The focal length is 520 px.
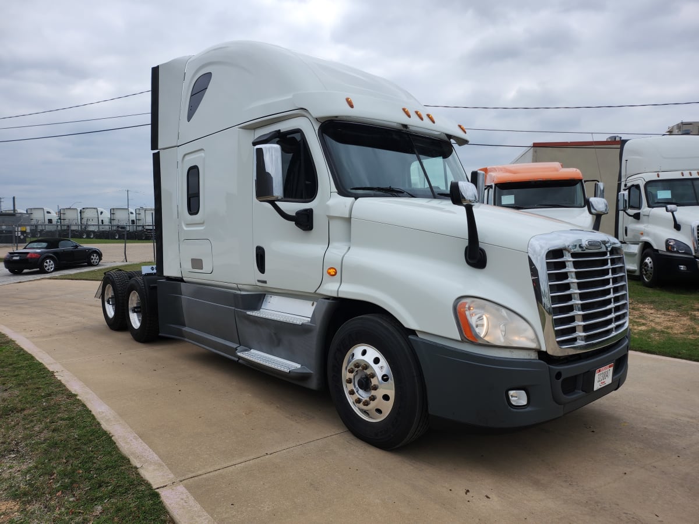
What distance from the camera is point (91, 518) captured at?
117 inches

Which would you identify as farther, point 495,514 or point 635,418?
point 635,418

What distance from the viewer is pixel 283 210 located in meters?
4.70

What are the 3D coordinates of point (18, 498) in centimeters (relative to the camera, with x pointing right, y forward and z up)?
(-202, 320, -144)

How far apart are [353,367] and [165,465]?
149 cm

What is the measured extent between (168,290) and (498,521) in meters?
5.10

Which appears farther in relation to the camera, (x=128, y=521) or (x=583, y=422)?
(x=583, y=422)

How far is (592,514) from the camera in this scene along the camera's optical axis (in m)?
3.06

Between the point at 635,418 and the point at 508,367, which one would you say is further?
the point at 635,418

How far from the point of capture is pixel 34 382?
18.0ft

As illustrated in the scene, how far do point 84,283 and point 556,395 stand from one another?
55.8 feet

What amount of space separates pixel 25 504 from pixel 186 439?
1.18 meters

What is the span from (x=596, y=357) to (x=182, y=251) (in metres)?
4.77

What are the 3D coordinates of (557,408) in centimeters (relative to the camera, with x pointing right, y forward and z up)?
(135, 340, -95)

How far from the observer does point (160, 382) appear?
5.71 m

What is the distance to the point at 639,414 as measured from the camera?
470cm

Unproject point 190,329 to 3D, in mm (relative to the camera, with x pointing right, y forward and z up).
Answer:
(-1905, 6289, -814)

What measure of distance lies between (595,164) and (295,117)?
69.7 ft

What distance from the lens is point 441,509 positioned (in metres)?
3.12

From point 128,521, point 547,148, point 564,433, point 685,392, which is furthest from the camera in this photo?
point 547,148

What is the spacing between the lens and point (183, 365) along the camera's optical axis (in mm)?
6484

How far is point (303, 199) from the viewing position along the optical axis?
4539mm

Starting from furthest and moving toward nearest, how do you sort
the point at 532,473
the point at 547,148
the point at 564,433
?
the point at 547,148 > the point at 564,433 > the point at 532,473
